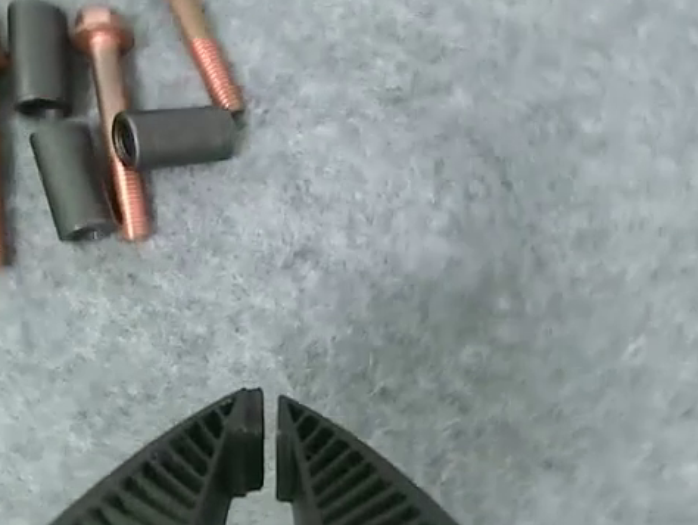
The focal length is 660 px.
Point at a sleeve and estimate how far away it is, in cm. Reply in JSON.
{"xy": [174, 136], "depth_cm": 20.3}
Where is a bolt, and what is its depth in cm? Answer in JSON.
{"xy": [109, 106], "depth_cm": 21.3}
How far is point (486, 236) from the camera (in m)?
0.23
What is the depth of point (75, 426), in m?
0.20
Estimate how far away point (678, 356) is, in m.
0.24
